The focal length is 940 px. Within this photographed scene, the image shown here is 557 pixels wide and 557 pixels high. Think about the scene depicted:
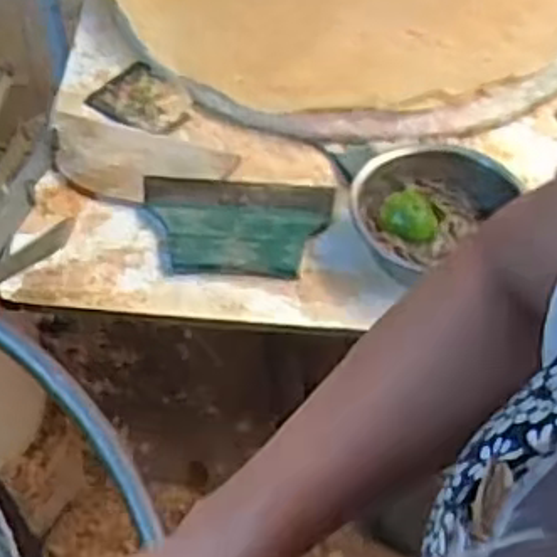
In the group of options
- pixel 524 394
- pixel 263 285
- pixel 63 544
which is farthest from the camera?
pixel 63 544

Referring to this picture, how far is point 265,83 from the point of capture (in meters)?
1.062

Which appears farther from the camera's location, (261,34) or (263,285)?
(261,34)

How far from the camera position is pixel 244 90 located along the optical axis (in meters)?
1.054

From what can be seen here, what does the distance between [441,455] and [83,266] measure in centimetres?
51.7

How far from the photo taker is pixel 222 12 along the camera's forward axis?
1.107 metres

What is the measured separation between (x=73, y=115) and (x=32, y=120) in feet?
3.373

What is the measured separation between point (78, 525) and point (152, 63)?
56.1cm

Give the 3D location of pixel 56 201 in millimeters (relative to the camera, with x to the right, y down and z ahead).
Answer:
(-226, -79, 947)

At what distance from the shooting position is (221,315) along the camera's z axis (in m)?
0.873

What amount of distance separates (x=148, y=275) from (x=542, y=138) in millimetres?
450

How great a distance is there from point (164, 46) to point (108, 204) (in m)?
0.234

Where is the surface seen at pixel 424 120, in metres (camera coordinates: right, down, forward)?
(0.156, -0.169, 1.013)

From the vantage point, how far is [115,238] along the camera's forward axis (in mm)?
922

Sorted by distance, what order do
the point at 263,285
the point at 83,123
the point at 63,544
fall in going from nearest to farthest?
1. the point at 263,285
2. the point at 83,123
3. the point at 63,544

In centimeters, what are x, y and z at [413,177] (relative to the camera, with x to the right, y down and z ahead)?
(13.4, -10.2, 95.1)

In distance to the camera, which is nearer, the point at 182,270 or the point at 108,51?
the point at 182,270

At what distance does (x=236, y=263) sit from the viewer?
89.6 cm

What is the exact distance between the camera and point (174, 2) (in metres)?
1.115

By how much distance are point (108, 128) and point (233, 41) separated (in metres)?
0.188

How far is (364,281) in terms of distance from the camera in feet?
2.986

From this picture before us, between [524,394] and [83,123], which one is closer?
[524,394]

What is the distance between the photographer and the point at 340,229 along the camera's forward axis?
3.072 feet
